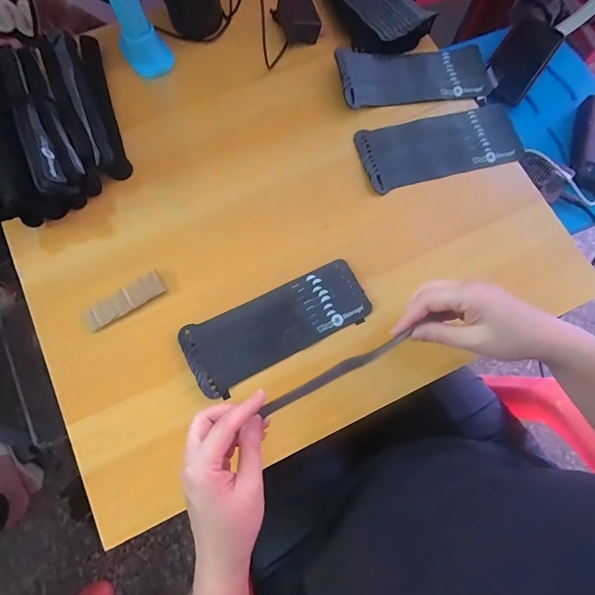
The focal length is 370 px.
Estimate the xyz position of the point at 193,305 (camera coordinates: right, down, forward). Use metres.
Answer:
(-0.115, 0.008, 0.403)

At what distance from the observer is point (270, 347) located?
39.4 centimetres

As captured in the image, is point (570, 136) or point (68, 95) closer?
point (68, 95)

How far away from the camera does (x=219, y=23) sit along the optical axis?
52.7 cm

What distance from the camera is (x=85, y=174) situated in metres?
0.415

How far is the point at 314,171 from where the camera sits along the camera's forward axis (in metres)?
0.447

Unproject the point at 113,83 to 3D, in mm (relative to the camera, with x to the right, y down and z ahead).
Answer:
(-248, -289, 493)

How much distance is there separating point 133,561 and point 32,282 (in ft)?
2.202

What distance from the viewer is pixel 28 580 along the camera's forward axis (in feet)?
2.453

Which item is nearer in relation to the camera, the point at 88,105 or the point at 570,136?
the point at 88,105

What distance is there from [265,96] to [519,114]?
0.482m

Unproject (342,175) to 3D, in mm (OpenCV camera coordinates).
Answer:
(55, -150, 450)

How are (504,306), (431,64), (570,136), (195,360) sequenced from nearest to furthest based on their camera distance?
1. (504,306)
2. (195,360)
3. (431,64)
4. (570,136)

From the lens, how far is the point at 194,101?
0.485m

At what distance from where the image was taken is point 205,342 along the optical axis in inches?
15.24

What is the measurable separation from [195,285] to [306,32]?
1.277 ft

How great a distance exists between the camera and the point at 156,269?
417 millimetres

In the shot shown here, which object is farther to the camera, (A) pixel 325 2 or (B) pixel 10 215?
(A) pixel 325 2

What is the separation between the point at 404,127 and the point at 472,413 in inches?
14.23

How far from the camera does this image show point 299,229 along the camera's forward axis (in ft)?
1.426

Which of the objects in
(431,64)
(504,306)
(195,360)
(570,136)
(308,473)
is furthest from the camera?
(570,136)

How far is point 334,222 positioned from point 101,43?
0.408 metres

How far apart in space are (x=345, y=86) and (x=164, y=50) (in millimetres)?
257
